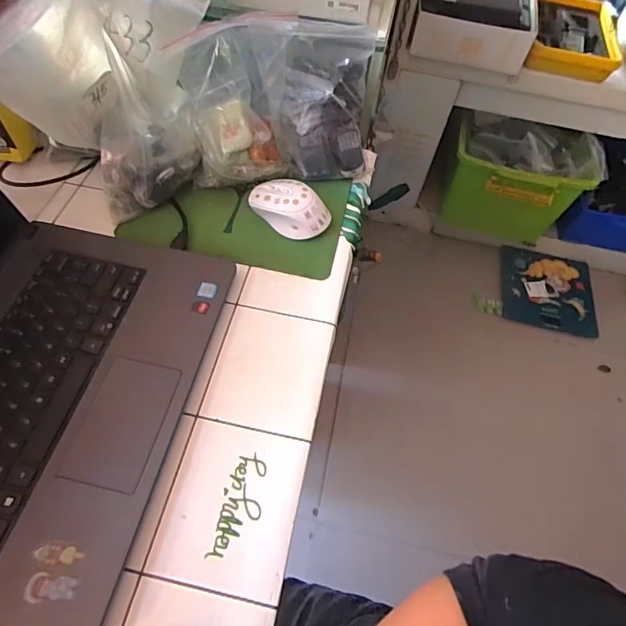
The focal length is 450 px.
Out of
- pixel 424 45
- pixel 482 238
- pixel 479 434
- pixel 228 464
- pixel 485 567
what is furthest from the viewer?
pixel 482 238

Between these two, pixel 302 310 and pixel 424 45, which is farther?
pixel 424 45

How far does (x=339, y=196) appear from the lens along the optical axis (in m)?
0.559

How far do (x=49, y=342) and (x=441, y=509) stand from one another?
1.060 meters

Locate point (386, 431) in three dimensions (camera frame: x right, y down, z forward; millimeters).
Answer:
(195, 307, 1240)

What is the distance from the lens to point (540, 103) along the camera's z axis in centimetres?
102.7

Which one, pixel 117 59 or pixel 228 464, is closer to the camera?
pixel 228 464

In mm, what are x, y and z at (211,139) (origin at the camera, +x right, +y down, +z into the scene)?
(-119, -205, 508)

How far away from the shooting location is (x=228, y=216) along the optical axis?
0.531 m

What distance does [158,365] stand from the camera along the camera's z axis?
0.422 metres

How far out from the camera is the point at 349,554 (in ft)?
3.578

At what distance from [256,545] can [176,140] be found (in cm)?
42.6

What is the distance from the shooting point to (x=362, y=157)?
555 millimetres

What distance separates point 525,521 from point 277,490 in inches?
39.72

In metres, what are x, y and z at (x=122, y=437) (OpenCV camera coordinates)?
(-0.160, 0.101, 0.390)

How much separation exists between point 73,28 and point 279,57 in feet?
0.655

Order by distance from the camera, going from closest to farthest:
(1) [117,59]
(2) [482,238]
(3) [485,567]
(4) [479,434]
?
(3) [485,567], (1) [117,59], (4) [479,434], (2) [482,238]

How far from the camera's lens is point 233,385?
0.436m

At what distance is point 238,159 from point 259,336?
21.1 cm

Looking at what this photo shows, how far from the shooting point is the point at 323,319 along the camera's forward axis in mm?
474

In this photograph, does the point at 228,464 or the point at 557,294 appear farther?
the point at 557,294

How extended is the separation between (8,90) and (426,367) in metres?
1.139

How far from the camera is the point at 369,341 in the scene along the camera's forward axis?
126.4 centimetres
